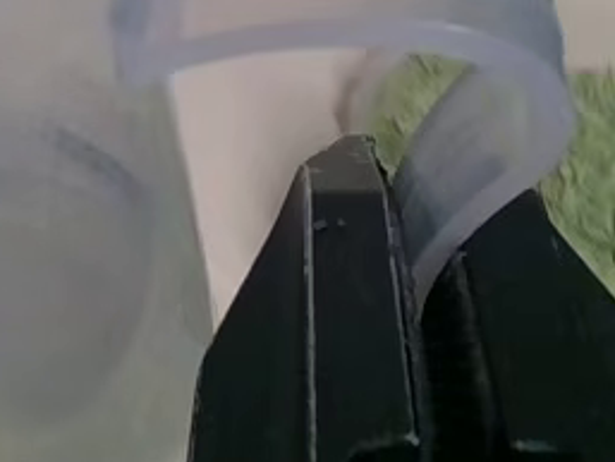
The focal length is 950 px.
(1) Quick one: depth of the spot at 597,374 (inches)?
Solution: Depth: 2.6 inches.
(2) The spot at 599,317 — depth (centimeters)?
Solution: I'd estimate 6.9 centimeters.
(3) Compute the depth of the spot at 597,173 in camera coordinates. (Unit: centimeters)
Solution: 16.1 centimeters.
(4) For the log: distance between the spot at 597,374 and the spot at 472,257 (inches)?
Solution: Just about 0.5 inches.
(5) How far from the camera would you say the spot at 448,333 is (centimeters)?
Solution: It's 7.0 centimeters away.
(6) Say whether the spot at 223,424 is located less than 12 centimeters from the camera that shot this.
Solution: yes
